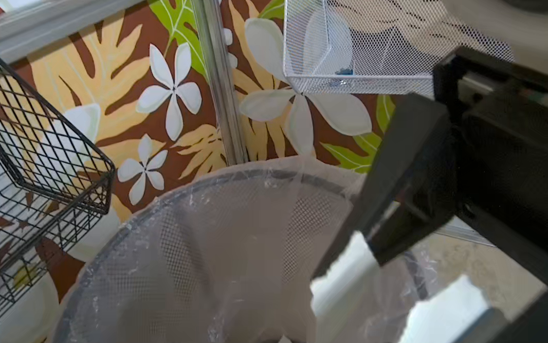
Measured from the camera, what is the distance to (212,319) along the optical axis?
362mm

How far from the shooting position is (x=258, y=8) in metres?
0.547

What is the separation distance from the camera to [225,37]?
1.987 feet

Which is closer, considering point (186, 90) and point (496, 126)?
point (496, 126)

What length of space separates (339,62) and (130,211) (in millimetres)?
378

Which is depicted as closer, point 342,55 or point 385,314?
point 385,314

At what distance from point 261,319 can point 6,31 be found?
1.175 feet

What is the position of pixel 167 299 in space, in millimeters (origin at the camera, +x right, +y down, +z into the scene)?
(-97, 109, 318)

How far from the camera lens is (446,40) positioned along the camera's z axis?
448mm

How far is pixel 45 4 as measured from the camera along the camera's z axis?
1.106ft

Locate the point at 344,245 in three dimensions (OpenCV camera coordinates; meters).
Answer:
(0.026, 0.025, 0.125)

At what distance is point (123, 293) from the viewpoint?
27.0 centimetres

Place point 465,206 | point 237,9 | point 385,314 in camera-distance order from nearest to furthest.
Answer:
point 465,206 < point 385,314 < point 237,9

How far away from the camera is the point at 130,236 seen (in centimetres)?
27.4

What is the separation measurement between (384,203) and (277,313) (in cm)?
29.9

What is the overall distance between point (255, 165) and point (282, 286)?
12.6 centimetres

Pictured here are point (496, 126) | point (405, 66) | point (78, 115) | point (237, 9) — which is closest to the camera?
point (496, 126)

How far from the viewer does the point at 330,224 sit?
0.945 feet

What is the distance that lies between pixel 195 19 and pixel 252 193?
0.380m

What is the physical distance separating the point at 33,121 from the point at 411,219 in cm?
38.4

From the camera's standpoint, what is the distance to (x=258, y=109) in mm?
671

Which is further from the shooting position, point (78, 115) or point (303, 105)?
point (303, 105)

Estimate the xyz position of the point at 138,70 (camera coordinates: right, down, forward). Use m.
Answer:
(-0.187, -0.131, 0.482)
